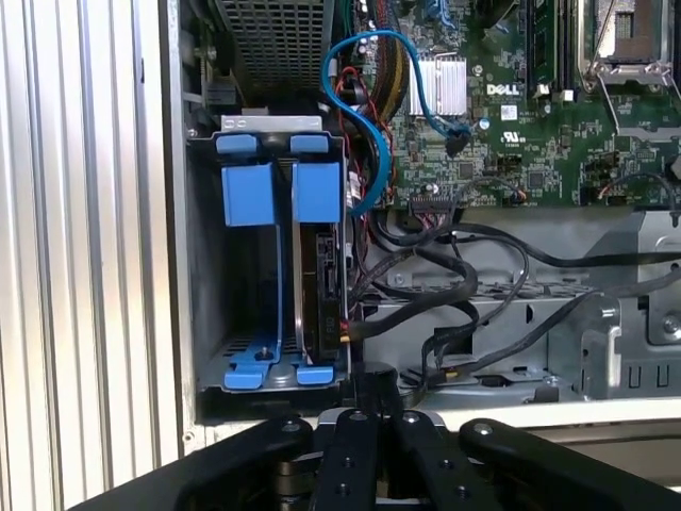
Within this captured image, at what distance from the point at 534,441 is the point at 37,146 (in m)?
0.38

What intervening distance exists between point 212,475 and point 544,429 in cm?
16.2

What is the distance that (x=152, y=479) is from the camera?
0.271 feet

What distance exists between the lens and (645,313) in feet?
0.87

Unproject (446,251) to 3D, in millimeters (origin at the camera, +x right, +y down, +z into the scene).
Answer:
(86, -8, 342)

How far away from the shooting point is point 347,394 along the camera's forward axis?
191mm

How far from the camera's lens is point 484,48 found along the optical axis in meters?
0.33

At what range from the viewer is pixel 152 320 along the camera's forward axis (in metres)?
0.33

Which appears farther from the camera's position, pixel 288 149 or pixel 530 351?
pixel 530 351

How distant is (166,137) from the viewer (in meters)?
0.17

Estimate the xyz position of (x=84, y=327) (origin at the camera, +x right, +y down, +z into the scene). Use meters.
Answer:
(-0.200, 0.052, 0.328)

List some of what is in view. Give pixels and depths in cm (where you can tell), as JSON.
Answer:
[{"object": "black wire", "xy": [424, 302]}, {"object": "disk", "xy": [320, 279], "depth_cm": 19.4}, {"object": "blue wire", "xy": [367, 128]}]

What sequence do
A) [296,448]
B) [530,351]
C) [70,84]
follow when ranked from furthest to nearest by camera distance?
[70,84]
[530,351]
[296,448]

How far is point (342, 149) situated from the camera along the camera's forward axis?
18.9cm

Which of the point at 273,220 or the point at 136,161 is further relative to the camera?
the point at 136,161

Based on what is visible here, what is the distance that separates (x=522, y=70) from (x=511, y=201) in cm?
10.3

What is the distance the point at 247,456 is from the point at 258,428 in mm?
11

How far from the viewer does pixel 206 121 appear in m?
0.20
